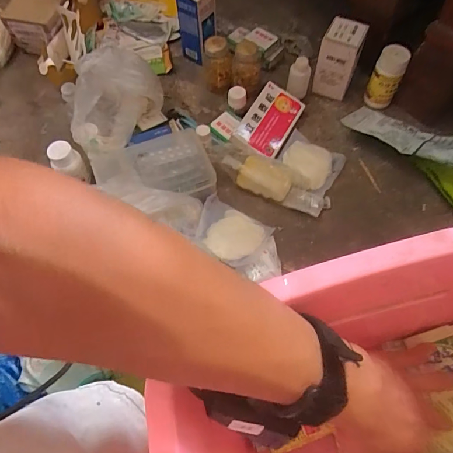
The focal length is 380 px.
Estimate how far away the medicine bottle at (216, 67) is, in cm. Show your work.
Endpoints: (217, 35), (217, 93)
True size ≈ 10.5 cm
Size in the image = 93 − 35 = 58 px
Depth = focal length × true size ÷ size in the image = 380 × 10.5 ÷ 58 = 68.8 cm
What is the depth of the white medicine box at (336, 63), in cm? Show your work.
Endpoints: (350, 19), (324, 96)
True size ≈ 14.4 cm
Size in the image = √((350 − 324)² + (96 − 19)²) = 81 px
Depth = focal length × true size ÷ size in the image = 380 × 14.4 ÷ 81 = 67.6 cm
